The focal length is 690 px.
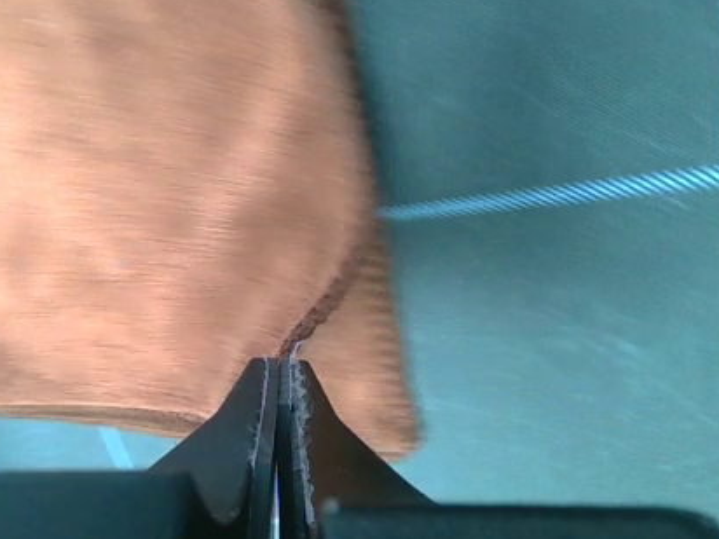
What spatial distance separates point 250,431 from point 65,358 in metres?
0.165

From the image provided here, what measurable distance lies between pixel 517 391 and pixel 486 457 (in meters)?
0.026

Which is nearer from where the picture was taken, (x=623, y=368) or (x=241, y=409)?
(x=241, y=409)

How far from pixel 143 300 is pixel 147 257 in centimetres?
1.7

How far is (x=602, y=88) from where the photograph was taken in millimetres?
139

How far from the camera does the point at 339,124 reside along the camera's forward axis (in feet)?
0.516

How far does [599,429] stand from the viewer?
17.2 cm

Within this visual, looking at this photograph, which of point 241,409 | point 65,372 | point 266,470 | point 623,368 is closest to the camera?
point 266,470

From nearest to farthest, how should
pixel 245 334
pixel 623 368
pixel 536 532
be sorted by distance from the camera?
pixel 536 532, pixel 623 368, pixel 245 334

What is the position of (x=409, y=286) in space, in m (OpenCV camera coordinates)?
(0.012, 0.005, 0.176)

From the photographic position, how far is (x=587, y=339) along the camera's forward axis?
16.3 centimetres

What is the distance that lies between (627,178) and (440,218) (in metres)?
0.041

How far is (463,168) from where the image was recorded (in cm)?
15.7

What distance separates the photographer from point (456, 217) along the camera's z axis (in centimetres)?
16.3

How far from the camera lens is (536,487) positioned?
0.188m

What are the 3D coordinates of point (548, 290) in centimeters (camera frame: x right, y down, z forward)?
(4.3, 0.5, 16.2)

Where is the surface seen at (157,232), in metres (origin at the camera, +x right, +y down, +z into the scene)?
(-0.058, -0.011, 0.193)

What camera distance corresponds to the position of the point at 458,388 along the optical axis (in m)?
0.184

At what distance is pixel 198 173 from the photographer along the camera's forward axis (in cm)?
17.7

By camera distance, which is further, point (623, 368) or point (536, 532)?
point (623, 368)

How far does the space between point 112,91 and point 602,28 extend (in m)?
0.119

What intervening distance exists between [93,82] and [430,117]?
3.59 inches
